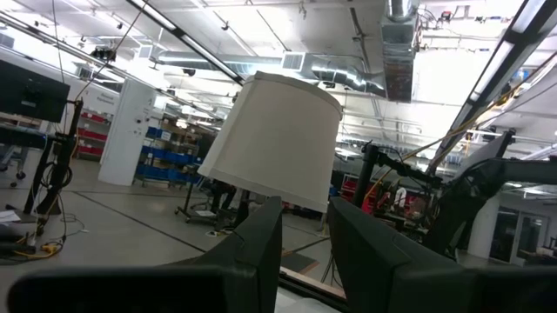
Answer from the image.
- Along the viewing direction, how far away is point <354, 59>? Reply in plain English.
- It's roughly 14.5 feet from the lens.
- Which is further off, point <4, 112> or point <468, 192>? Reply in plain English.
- Point <4, 112> is the farther one.
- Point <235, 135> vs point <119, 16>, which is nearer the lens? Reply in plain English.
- Looks like point <235, 135>.
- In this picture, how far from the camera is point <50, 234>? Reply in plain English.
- 9.4 feet, roughly.
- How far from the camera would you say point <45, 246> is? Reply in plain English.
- Roughly 8.5 feet from the viewpoint.
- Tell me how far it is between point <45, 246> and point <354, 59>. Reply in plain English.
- About 14.8 feet apart.
